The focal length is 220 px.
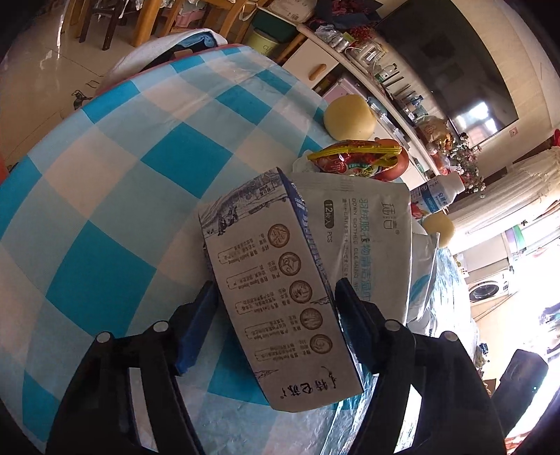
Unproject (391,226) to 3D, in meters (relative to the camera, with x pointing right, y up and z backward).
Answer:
(0.081, 0.001, -0.136)

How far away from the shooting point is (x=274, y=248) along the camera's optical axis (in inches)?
3.97

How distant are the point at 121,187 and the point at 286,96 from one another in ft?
0.852

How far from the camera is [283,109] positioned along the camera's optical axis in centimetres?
25.2

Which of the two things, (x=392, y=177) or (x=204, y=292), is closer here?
(x=204, y=292)

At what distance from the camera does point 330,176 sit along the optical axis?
142 millimetres

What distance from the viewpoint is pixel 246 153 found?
0.603 feet

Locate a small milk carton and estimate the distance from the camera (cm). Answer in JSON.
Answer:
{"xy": [276, 280], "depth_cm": 9.9}

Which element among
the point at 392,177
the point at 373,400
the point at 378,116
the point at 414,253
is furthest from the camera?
the point at 378,116

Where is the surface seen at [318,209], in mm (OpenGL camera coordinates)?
(27, 12, -137)

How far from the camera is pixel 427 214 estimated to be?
32.8cm

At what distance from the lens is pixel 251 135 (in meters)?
0.197

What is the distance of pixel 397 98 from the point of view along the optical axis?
1150 millimetres

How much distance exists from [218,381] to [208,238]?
0.288ft

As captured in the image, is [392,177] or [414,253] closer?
[414,253]

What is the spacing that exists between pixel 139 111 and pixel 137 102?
14 mm

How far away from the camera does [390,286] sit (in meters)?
0.128

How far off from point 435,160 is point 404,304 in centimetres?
163.7
